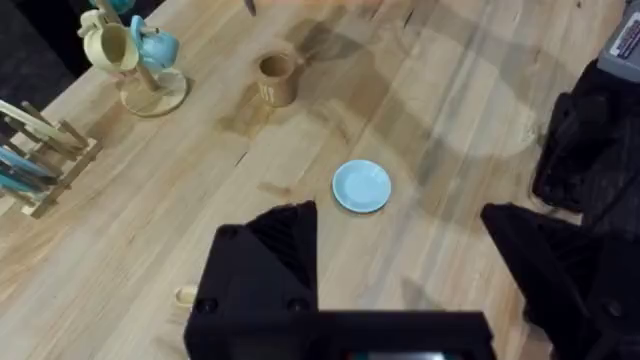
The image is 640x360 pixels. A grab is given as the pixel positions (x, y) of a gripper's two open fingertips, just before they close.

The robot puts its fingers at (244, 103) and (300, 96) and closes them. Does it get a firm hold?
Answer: No

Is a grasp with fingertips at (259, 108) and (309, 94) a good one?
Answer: No

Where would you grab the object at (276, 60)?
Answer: [[248, 82], [302, 77]]

